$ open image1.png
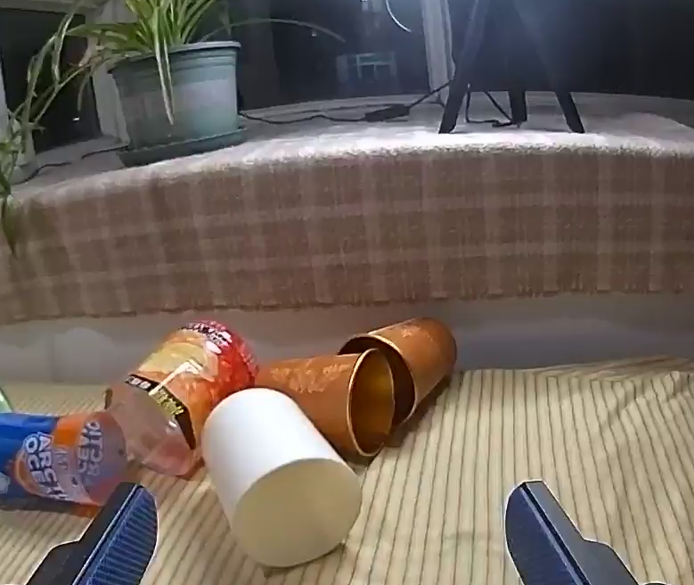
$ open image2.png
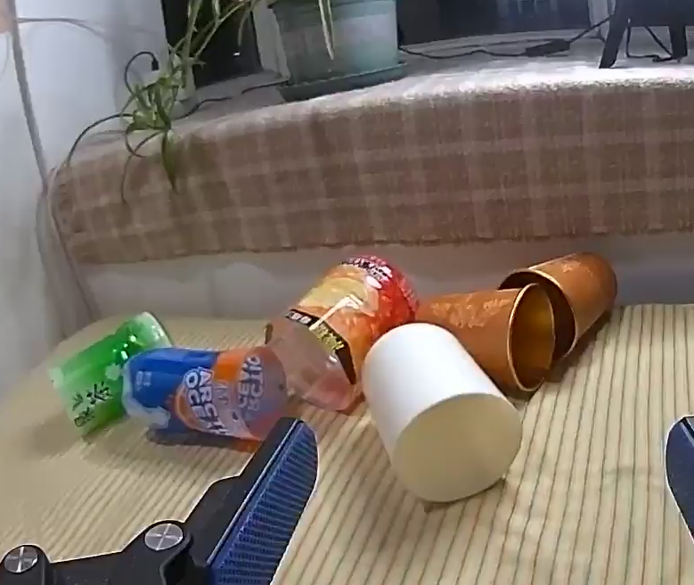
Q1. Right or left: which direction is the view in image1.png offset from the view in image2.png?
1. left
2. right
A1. 2.

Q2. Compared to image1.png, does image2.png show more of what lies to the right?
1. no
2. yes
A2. 1.

